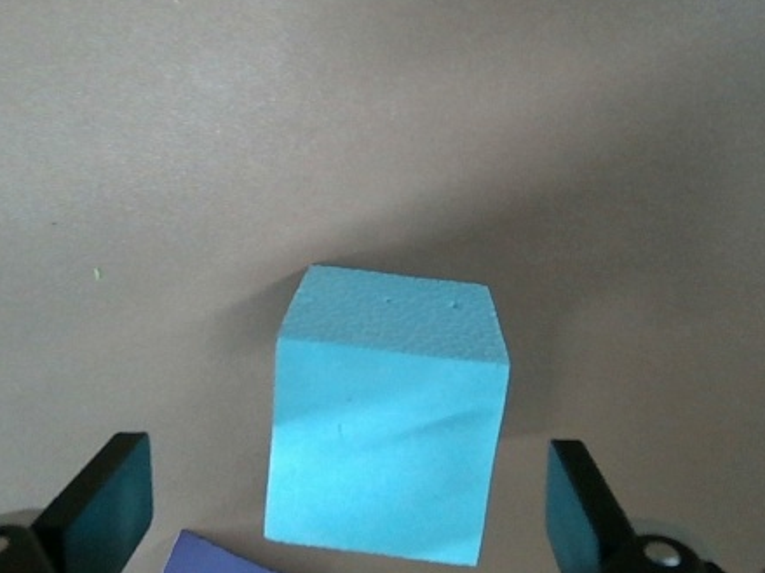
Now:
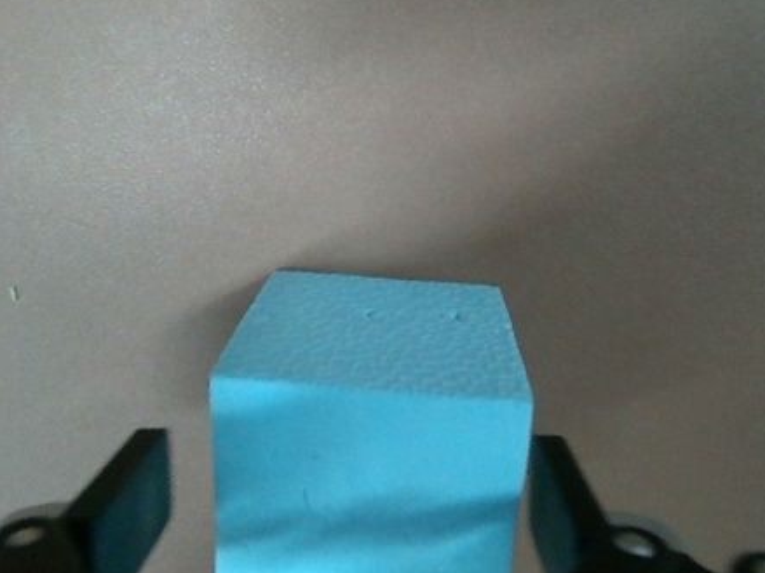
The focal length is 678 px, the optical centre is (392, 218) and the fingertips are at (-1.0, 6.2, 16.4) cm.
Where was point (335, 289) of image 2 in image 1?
[360, 281]
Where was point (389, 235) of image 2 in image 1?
[408, 230]
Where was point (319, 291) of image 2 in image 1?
[348, 282]
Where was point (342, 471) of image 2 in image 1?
[368, 410]
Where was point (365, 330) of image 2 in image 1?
[385, 311]
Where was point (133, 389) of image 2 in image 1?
[190, 356]
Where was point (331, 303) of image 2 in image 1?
[359, 291]
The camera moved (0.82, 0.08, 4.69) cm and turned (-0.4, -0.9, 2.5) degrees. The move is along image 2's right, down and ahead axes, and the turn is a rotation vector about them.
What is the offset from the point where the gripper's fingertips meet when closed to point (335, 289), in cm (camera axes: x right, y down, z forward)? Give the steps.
Match in image 1: (360, 281)
Lens distortion: small
Without the rotation = (360, 281) rotated by (0.4, 0.9, -2.5) degrees = (373, 277)
Parallax in x = 373 - 335 = 38 px
Pixels from centre = 373 - 392 = -19 px
Depth = (focal length * move right - pixels from centre * move ahead) / parallax = (678 * 0.82 - (-19) * 4.69) / 38 = (555.96 - (-89.11)) / 38 = 645.07 / 38 = 17.0 cm
Right of the camera = (x - centre x) * depth / focal length = (335 - 392) * 17.0 / 678 = -1.4 cm
Down from the camera = (y - centre y) * depth / focal length = (289 - 218) * 17.0 / 678 = 1.8 cm
From the fingertips = (right, down, depth) - fingertips = (-1.4, 1.8, 17.0) - (-1.0, 6.2, 16.4) = (-0.4, -4.4, 0.6) cm
Would closing now pinch that exact spot? no
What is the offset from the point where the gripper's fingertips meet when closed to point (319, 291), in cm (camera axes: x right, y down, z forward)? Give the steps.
Match in image 1: (348, 282)
Lens distortion: small
Without the rotation = (348, 282) rotated by (0.4, 0.9, -2.5) degrees = (361, 279)
Parallax in x = 361 - 319 = 42 px
Pixels from centre = 361 - 392 = -31 px
Depth = (focal length * move right - pixels from centre * move ahead) / parallax = (678 * 0.82 - (-31) * 4.69) / 42 = (555.96 - (-145.39)) / 42 = 701.35 / 42 = 16.7 cm
Right of the camera = (x - centre x) * depth / focal length = (319 - 392) * 16.7 / 678 = -1.8 cm
Down from the camera = (y - centre y) * depth / focal length = (291 - 218) * 16.7 / 678 = 1.8 cm
From the fingertips = (right, down, depth) - fingertips = (-1.8, 1.8, 16.7) - (-1.0, 6.2, 16.4) = (-0.8, -4.4, 0.3) cm
Would closing now pinch that exact spot? no
